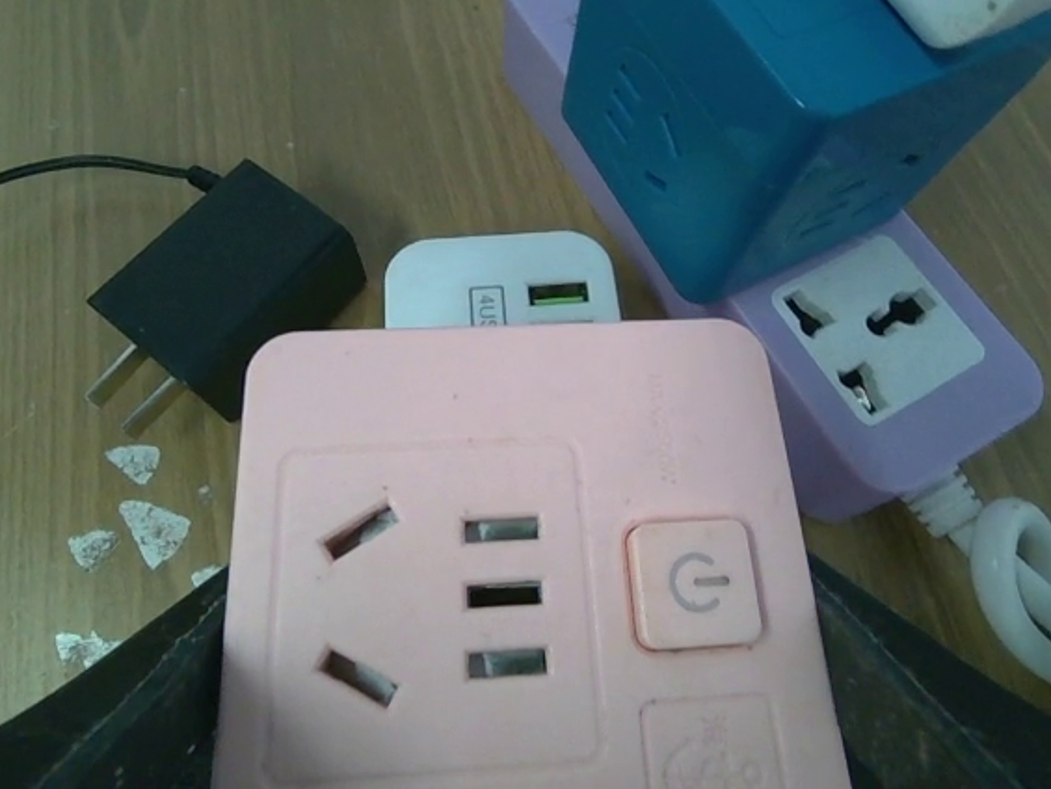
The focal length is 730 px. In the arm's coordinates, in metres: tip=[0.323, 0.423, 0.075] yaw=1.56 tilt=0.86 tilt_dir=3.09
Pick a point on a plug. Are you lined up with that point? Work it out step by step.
Plug: at (761, 110)
Where the gripper would land if it went straight down: (525, 595)
Error right in the image ≈ 0.033 m
Error up in the image ≈ 0.064 m
Image right, in the arm's axes = (cos(yaw), sin(yaw)) = (cos(1.56), sin(1.56)) = (0.011, 1.000)
Image up, in the arm's axes = (-sin(yaw), cos(yaw)) = (-1.000, 0.011)
Move = error right × image right + error up × image up = 0.033 × (0.011, 1.000) + 0.064 × (-1.000, 0.011) = (-0.064, 0.034) m
Target = tip + move = (0.323, 0.423) + (-0.064, 0.034) = (0.259, 0.457) m
Length of the move = √((-0.064)² + 0.034²) = 0.072 m
Lined up (within 0.02 m)? 0.072 ≥ 0.02, so no
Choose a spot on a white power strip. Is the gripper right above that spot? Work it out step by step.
White power strip: at (545, 276)
Where the gripper would land if it went straight down: (525, 595)
Error right in the image ≈ 0.006 m
Error up in the image ≈ 0.066 m
Image right, in the arm's axes = (cos(yaw), sin(yaw)) = (cos(1.56), sin(1.56)) = (0.011, 1.000)
Image up, in the arm's axes = (-sin(yaw), cos(yaw)) = (-1.000, 0.011)
Move = error right × image right + error up × image up = 0.006 × (0.011, 1.000) + 0.066 × (-1.000, 0.011) = (-0.066, 0.007) m
Target = tip + move = (0.323, 0.423) + (-0.066, 0.007) = (0.257, 0.430) m
Length of the move = √((-0.066)² + 0.007²) = 0.066 m
Lined up (within 0.02 m)? 0.066 ≥ 0.02, so no
